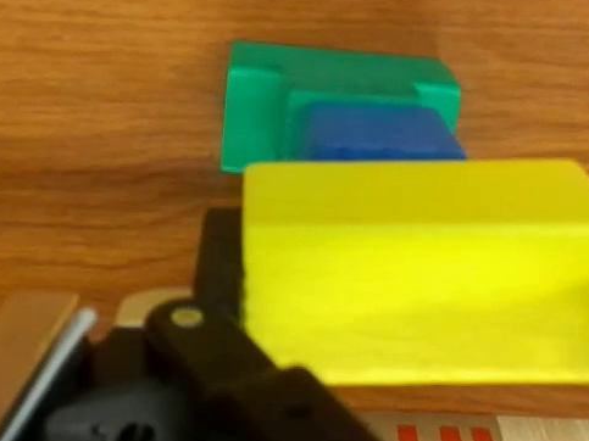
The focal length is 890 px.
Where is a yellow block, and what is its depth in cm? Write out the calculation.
Pixel: (437, 271)
Edge pixels: (436, 161), (438, 381)
Span in pixels = √((438 − 436)² + (381 − 161)²) = 220 px
Physical span ≈ 3.7 cm
Depth = focal length × physical span ÷ span in pixels = 890 × 3.7 ÷ 220 = 15.0 cm
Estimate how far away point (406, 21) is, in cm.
24.8
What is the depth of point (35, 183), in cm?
26.3
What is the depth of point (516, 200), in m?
0.15
